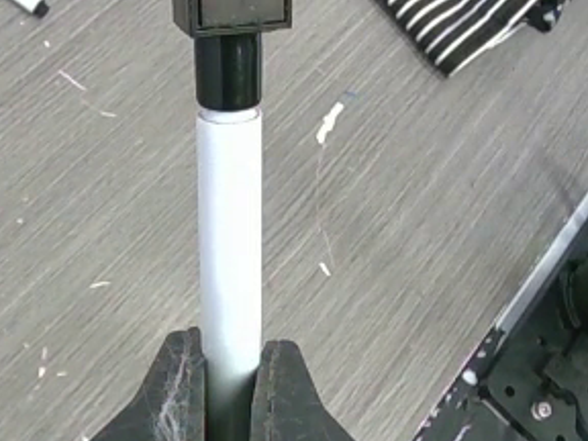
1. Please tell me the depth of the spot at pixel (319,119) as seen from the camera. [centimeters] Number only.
47.7
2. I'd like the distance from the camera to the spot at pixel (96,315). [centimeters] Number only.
38.7
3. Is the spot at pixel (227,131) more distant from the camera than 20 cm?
no
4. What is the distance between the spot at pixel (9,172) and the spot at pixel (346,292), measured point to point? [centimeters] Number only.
19.0
